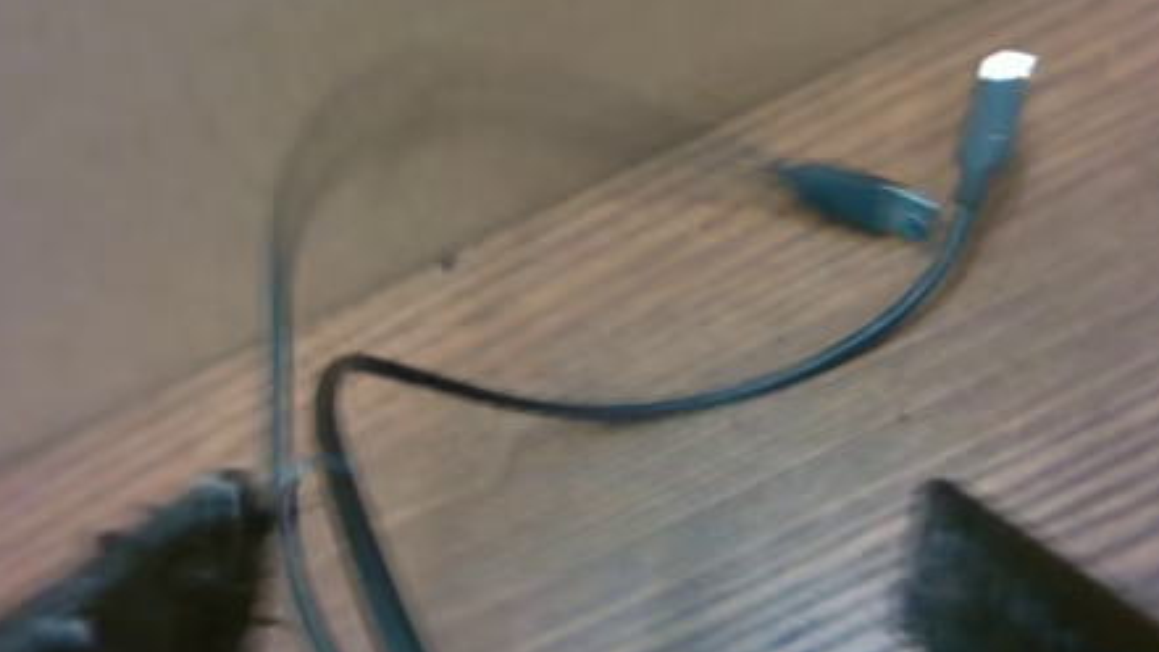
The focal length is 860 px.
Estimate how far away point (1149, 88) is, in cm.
24.4
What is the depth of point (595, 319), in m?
0.254
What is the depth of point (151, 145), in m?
0.234
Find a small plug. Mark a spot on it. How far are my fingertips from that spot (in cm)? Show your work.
Where the fingertips would meet: pixel (600, 520), depth ~ 9.5 cm
Small plug: pixel (858, 198), depth ~ 24.7 cm
Ahead = object depth - fingertip depth = 24.7 - 9.5 = 15.2 cm
Right of the fingertips ~ 7.4 cm
Down from the fingertips ~ -3.7 cm
Total distance = sqrt(ahead**2 + right**2 + down**2) = sqrt(15.2**2 + 7.4**2 + (-3.7)**2) = 17.3 cm
